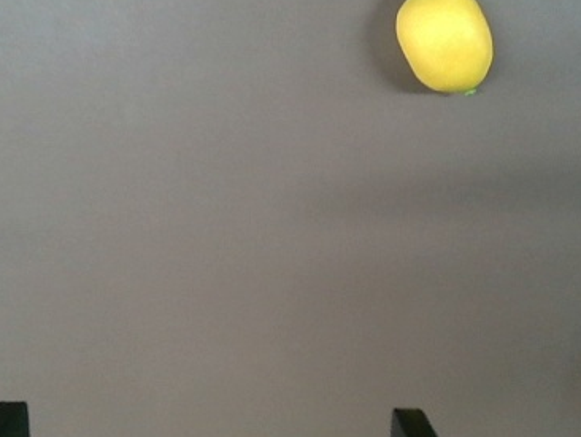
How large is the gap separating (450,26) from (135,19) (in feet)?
0.798

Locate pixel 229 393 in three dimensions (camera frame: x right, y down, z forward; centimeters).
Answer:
(-6.0, 16.8, 59.2)

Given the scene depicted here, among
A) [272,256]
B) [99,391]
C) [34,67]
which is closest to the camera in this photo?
[34,67]

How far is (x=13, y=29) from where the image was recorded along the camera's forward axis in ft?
1.587

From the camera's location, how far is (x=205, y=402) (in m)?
0.595

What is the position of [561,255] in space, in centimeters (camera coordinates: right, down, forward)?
(23.8, 3.2, 56.0)

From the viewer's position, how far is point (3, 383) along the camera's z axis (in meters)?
0.582

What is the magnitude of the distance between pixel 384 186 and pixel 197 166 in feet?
0.531

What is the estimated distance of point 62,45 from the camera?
19.25 inches

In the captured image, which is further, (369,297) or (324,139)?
(369,297)

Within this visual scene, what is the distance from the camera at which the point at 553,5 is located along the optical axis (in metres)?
0.495

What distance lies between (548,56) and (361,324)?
27.9cm

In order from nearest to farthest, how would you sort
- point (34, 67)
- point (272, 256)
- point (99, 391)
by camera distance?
point (34, 67), point (272, 256), point (99, 391)

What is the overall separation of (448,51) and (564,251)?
22.7 cm

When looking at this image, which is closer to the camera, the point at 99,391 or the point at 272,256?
the point at 272,256

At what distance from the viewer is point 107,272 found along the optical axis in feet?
1.808

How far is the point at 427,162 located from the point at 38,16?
344mm

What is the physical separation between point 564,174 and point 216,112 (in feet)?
0.984

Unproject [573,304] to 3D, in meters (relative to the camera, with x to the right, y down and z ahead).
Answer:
(0.256, 0.077, 0.575)

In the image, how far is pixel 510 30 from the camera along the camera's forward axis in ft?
1.640

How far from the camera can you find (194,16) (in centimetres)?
48.7

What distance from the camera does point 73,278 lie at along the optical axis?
0.552 metres

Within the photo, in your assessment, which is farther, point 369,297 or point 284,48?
point 369,297
